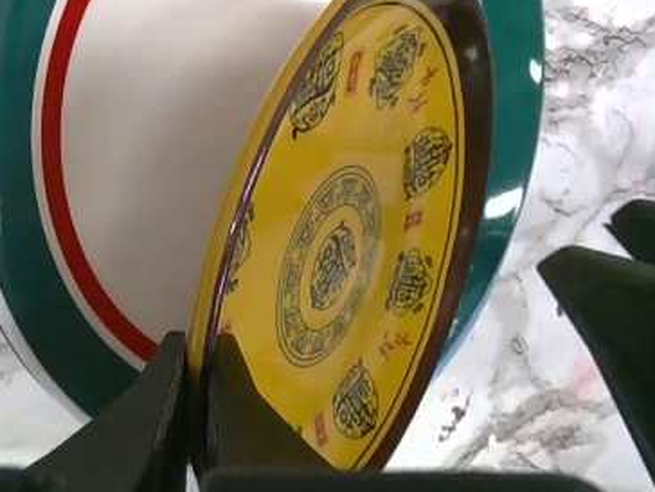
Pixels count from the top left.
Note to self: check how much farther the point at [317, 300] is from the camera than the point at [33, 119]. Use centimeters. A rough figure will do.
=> 5 centimeters
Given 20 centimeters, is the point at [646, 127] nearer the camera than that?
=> No
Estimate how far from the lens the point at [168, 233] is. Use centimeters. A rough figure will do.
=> 19 centimeters
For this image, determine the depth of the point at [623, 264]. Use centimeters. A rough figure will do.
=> 20 centimeters
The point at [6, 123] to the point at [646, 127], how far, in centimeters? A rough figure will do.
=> 34 centimeters
